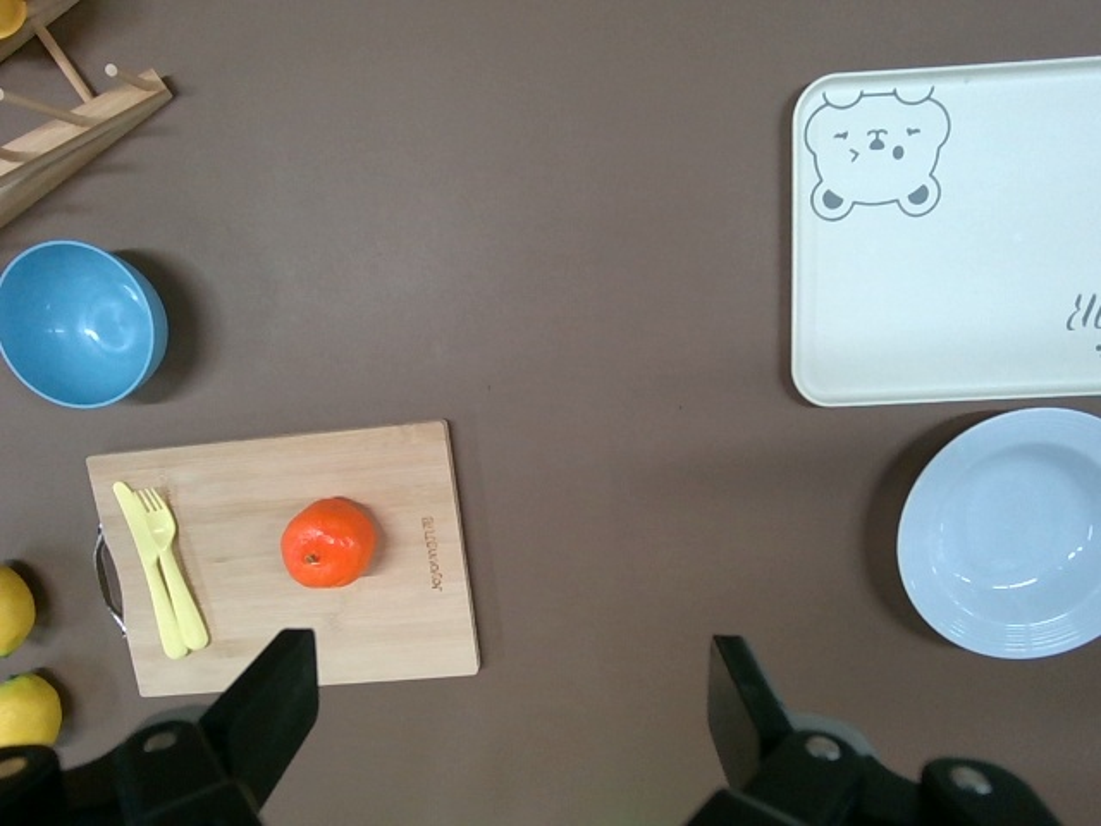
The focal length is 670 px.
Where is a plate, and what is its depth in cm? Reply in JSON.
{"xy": [1000, 529], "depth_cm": 58.0}
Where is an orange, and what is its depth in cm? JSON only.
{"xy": [331, 541], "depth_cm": 54.0}
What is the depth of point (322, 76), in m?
0.544
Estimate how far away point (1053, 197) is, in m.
0.534
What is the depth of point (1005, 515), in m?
0.578
